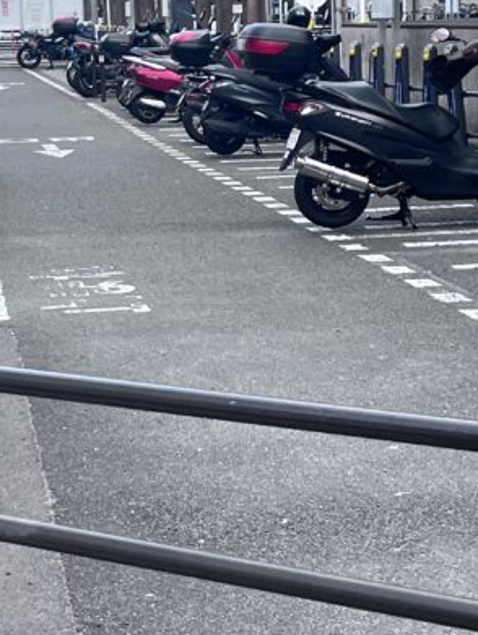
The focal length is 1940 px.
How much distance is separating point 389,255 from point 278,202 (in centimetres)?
390

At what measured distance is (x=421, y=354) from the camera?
889cm

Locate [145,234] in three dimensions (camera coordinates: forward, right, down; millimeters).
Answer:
(14194, -684, -607)

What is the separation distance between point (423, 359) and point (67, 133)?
18.0 m

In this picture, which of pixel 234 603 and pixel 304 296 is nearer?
pixel 234 603

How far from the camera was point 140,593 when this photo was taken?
529 centimetres

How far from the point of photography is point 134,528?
5923 millimetres

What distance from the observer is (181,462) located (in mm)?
6863

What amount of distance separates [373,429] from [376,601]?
27 cm

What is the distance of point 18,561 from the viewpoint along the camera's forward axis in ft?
18.4

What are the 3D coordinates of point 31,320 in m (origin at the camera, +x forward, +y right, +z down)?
(10.19, -1.09, 0.02)

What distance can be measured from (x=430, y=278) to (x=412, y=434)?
28.4 feet

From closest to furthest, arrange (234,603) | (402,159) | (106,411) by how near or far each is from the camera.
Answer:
(234,603) → (106,411) → (402,159)

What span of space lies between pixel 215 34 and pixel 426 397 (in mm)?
17977

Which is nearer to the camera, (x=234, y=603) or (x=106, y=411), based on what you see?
(x=234, y=603)

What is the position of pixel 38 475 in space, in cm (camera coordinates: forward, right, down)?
(666, -69, 54)

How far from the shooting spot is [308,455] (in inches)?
272

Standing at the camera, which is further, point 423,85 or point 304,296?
point 423,85

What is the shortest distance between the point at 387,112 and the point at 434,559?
8160mm

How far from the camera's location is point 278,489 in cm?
642

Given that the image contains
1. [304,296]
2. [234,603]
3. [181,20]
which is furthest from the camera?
[181,20]

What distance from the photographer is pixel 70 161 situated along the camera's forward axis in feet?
70.2

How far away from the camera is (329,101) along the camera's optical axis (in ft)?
43.9
